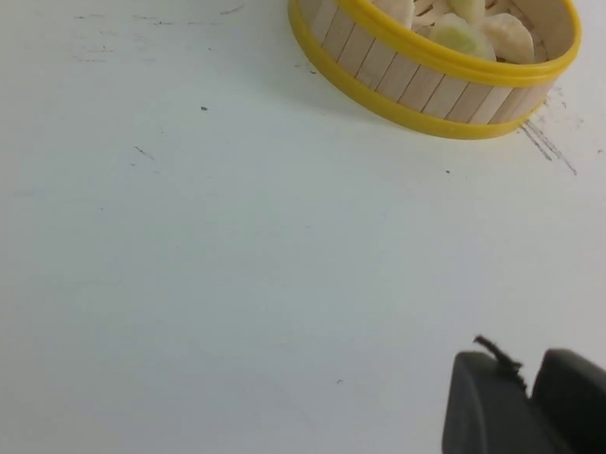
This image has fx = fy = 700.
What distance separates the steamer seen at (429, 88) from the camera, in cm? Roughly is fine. 49 cm.
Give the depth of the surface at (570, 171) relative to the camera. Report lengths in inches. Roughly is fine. 22 in.
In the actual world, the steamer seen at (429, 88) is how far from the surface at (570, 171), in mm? 139 mm.
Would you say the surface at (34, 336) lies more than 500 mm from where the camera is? Nope.
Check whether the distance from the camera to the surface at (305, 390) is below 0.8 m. Yep.
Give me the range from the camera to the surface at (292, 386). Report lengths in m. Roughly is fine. 0.35 m.
